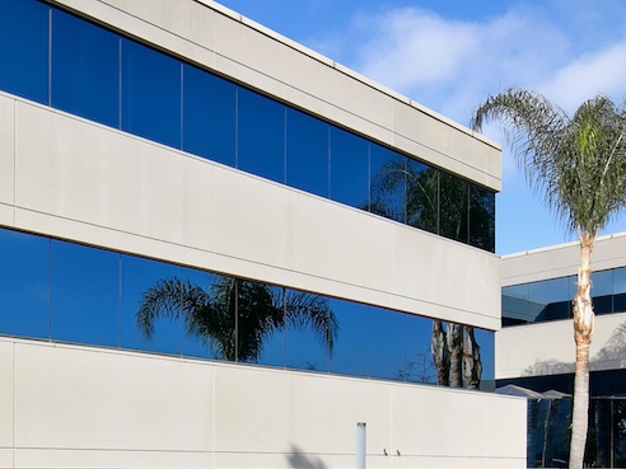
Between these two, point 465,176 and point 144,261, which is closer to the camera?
point 144,261

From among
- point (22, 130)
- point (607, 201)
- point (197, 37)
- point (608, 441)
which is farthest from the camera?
point (608, 441)

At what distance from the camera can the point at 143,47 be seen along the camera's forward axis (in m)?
20.5

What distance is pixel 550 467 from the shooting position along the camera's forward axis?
109 ft

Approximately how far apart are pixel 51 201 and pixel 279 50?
6.76 m

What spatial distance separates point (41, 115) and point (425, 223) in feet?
37.5

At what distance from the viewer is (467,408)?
1096 inches

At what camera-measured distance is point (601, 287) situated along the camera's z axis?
42.3m

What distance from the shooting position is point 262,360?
22.3 meters

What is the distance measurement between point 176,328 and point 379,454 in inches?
260

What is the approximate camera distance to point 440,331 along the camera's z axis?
27.4m

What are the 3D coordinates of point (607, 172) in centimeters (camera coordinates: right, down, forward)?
(685, -146, 2715)

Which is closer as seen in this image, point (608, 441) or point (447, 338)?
point (447, 338)

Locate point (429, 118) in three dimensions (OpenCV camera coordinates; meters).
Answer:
(2.77, -2.76, 27.70)

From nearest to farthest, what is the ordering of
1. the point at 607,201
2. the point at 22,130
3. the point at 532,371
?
the point at 22,130
the point at 607,201
the point at 532,371

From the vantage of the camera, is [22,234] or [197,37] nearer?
[22,234]

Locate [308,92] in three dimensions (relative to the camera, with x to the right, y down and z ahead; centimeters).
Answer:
(-9, -293, 2389)

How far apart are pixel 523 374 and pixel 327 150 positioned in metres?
21.5

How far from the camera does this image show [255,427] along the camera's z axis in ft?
71.9

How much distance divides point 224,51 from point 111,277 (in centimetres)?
517

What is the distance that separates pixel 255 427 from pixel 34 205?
644 cm

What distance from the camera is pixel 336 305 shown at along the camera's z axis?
24214 mm

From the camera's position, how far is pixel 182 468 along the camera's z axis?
2046 centimetres
